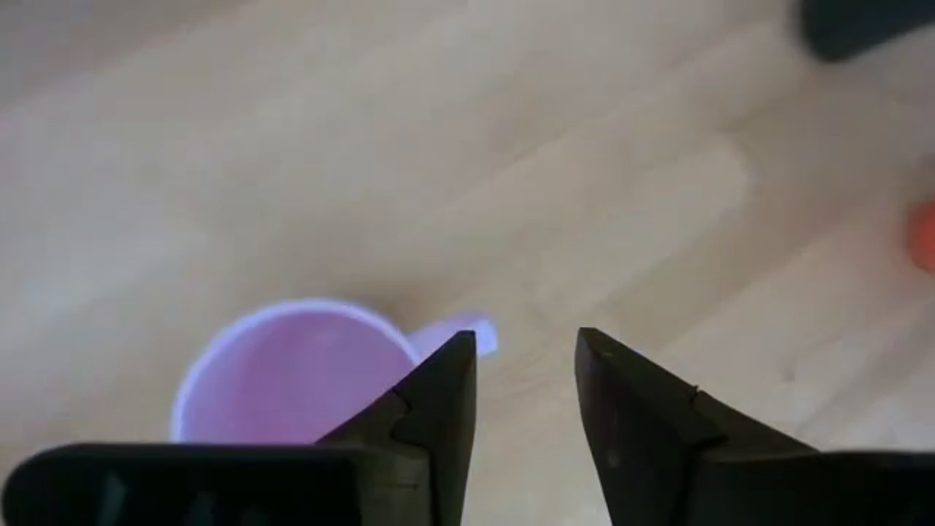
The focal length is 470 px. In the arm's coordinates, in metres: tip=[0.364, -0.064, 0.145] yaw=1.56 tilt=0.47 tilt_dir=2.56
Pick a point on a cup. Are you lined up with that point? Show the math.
Cup: pixel (294, 370)
Spot straight below the gripper: (415, 316)
Gap right in the image ~ -0.064 m
Gap up in the image ~ -0.028 m
Image right, in the arm's axes = (cos(yaw), sin(yaw)) = (cos(1.56), sin(1.56)) = (0.011, 1.000)
Image up, in the arm's axes = (-sin(yaw), cos(yaw)) = (-1.000, 0.011)
Move = gap right * image right + gap up * image up = -0.064 * (0.011, 1.000) + (-0.028) * (-1.000, 0.011) = (0.027, -0.064) m
Target = tip + move = (0.364, -0.064) + (0.027, -0.064) = (0.391, -0.128) m
Length of the move = sqrt(0.027**2 + (-0.064)**2) = 0.069 m
Lined up (within 0.02 m)? 0.069 >= 0.02, so no
